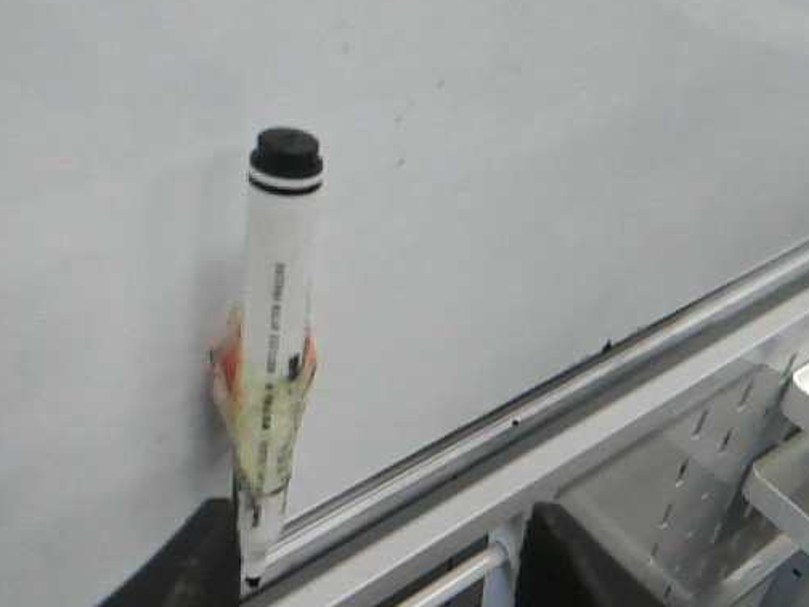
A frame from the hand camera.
Does the hand's line of travel pass the pale glossy whiteboard at 589,156 at a distance of 36 millimeters or less?

No.

Robot self-check: advance 320 millimeters in gripper direction; still short of the pale glossy whiteboard at 589,156?

No.

